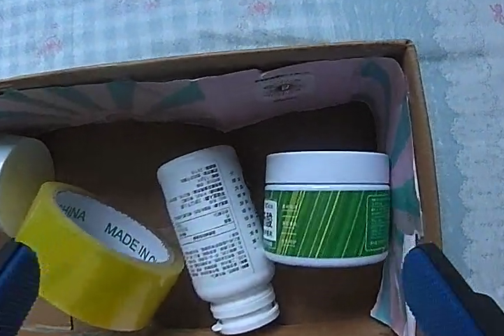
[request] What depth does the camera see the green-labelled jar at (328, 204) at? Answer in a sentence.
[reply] Measured from the camera, the green-labelled jar at (328, 204) is 0.196m away.
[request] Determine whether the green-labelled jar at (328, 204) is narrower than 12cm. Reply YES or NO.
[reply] YES.
